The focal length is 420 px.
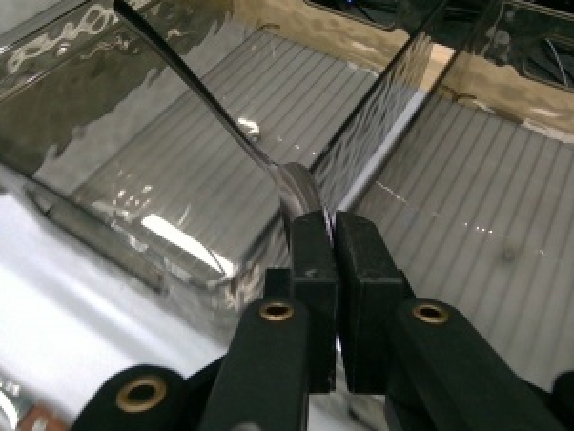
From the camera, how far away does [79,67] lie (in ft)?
0.844

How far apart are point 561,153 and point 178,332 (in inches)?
10.73

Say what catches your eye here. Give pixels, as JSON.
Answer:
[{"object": "metal spoon", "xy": [210, 100]}]

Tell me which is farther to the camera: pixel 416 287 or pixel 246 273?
pixel 416 287

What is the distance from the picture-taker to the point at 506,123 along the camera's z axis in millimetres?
297

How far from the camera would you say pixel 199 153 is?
0.281 metres

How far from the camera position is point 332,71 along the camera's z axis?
33.2 cm

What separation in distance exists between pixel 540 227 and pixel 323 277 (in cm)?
22.6

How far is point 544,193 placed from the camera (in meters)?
0.262

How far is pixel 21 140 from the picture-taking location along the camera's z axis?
228 mm

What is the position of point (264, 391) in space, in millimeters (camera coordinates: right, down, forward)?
(-3, 22, 52)

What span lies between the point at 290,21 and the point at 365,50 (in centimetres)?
7.0

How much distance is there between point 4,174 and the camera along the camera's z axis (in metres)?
0.190

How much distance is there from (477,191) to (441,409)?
23.6cm

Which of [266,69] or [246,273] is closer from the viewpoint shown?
[246,273]

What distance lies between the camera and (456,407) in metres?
0.050

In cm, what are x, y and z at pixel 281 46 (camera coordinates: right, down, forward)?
(-0.5, -14.3, 35.0)

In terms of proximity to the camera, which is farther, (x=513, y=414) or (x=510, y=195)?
(x=510, y=195)
